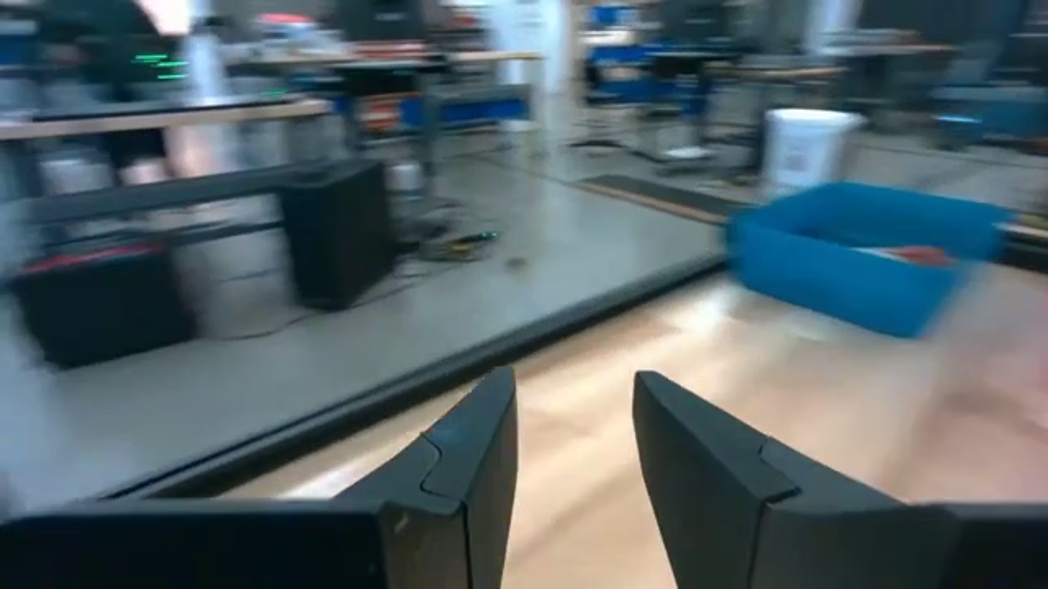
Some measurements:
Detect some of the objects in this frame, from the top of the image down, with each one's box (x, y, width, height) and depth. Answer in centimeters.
blue storage bin: [590, 46, 49, 19]; 510.9 cm
wooden workbench: [226, 51, 321, 104]; 516.2 cm
office chair: [568, 59, 56, 90]; 531.2 cm
wooden workbench: [727, 65, 118, 17]; 461.8 cm
white bucket: [763, 108, 102, 90]; 349.9 cm
black computer tower: [278, 160, 120, 151]; 226.0 cm
white bucket: [386, 160, 40, 41]; 355.8 cm
blue storage bin: [730, 183, 282, 154]; 47.6 cm
black box: [11, 239, 185, 129]; 191.9 cm
wooden workbench: [229, 267, 819, 322]; 35.0 cm

